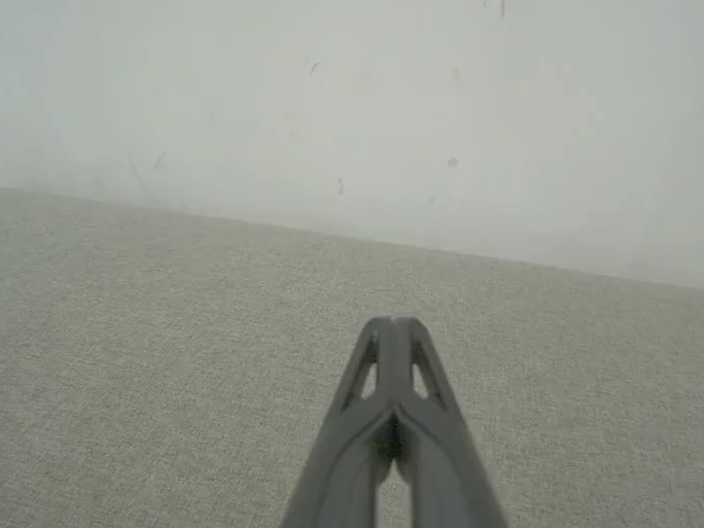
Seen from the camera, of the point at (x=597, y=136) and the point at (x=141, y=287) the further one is the point at (x=597, y=136).
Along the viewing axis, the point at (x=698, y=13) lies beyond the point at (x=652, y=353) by 70 millimetres.
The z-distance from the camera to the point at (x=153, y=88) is 595 millimetres.
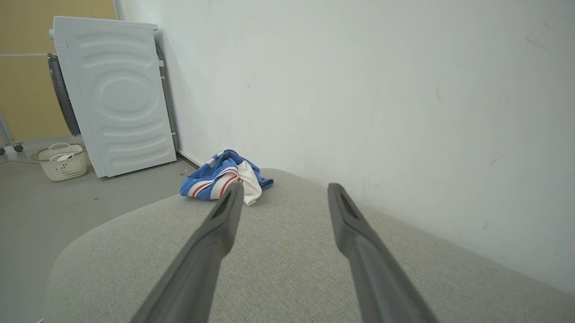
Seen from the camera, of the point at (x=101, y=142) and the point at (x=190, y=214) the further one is the point at (x=101, y=142).
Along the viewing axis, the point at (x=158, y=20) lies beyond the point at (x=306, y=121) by 672 millimetres.
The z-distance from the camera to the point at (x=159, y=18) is 1351 millimetres.
